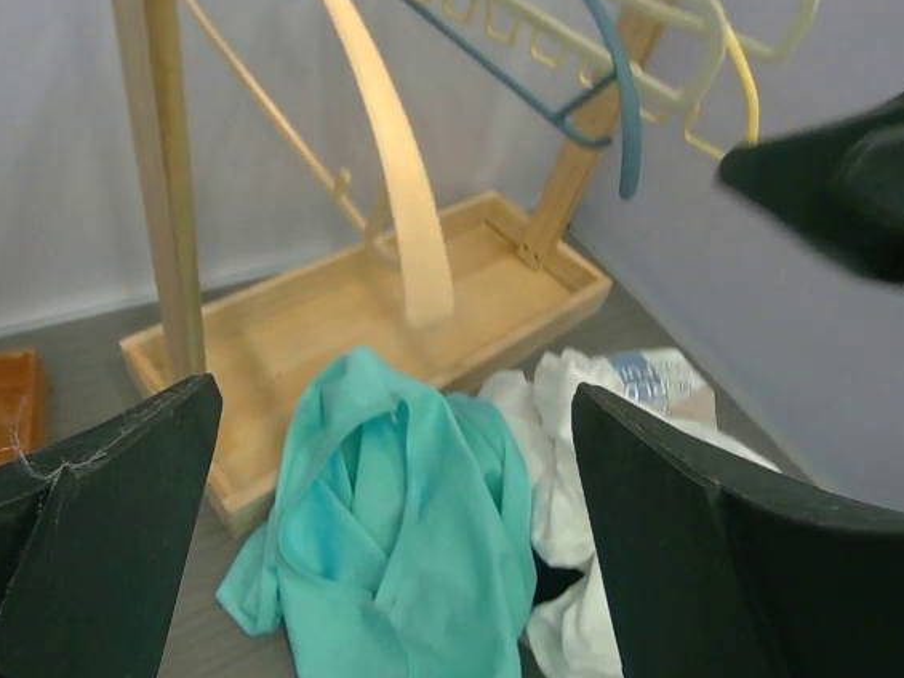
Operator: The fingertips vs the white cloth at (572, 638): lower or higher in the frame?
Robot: Higher.
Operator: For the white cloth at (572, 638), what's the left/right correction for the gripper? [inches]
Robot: 4.9 inches to the right.
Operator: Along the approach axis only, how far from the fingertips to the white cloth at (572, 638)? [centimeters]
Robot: 2.7 centimeters.
